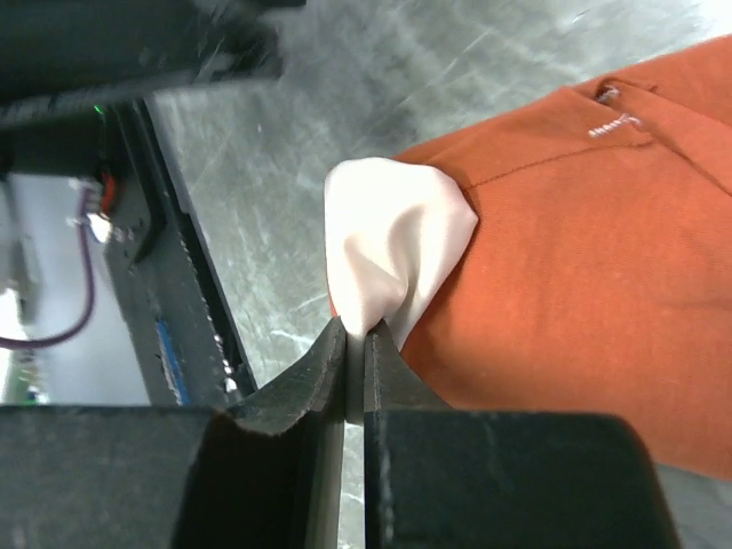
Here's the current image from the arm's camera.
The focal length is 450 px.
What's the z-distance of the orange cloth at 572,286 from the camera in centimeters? 11.5 cm.
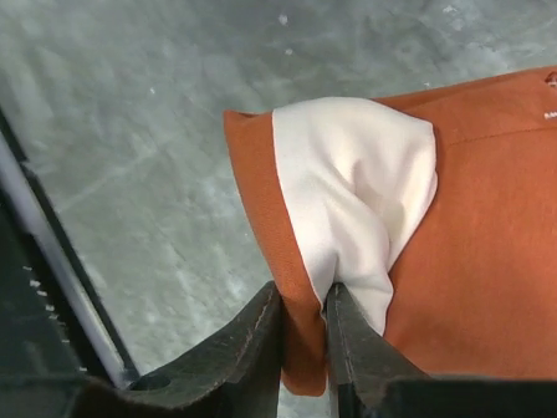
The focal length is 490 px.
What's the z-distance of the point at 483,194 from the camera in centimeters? 13.6 cm.
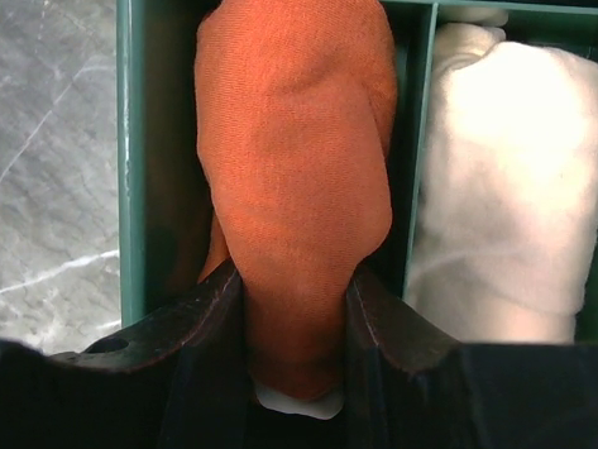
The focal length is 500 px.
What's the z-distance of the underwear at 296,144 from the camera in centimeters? 10.3 cm.
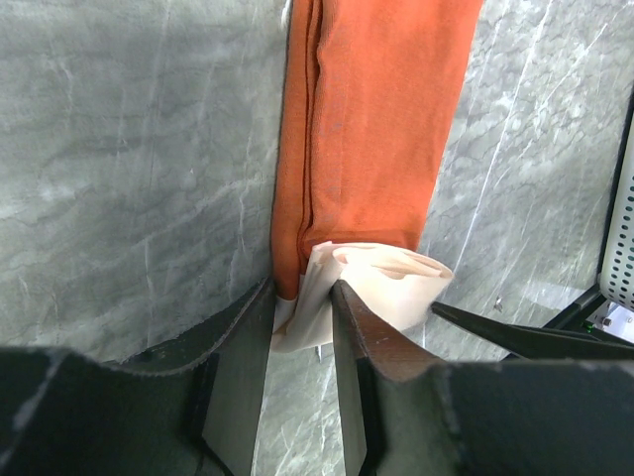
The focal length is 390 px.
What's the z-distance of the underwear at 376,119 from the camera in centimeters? 15.0 cm.
